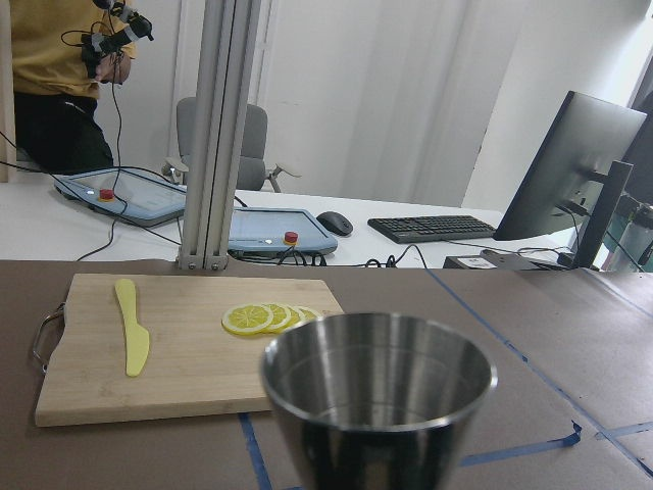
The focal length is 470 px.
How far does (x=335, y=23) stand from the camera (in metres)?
2.495

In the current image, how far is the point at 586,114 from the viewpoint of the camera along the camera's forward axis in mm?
917

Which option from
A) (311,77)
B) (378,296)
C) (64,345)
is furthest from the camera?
(311,77)

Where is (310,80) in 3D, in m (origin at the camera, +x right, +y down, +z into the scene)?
(-0.089, -0.907, 2.569)

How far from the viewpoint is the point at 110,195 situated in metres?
1.045

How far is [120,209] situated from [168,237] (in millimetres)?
121

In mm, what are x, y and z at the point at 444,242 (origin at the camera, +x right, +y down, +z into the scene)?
(329, -15, 1332)

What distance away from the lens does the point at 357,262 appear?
1.085 meters

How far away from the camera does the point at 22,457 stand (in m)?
0.360

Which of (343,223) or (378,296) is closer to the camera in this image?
(378,296)

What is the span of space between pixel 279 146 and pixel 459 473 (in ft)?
7.823

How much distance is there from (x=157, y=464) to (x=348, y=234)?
0.894m

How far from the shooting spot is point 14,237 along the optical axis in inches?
34.30

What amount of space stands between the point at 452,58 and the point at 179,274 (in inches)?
92.04

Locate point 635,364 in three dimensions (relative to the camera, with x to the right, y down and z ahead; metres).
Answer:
(0.452, 0.172, 0.693)

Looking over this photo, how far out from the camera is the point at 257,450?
1.351 feet

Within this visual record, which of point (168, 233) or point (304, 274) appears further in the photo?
point (168, 233)

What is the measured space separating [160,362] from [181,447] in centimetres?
9.4

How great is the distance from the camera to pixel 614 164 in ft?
3.408

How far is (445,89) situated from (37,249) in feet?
7.428

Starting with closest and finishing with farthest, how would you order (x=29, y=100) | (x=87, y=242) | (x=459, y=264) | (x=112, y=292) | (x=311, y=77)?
(x=112, y=292) < (x=87, y=242) < (x=459, y=264) < (x=29, y=100) < (x=311, y=77)

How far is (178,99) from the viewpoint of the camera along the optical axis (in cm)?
235.3

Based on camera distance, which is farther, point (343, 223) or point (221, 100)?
point (343, 223)
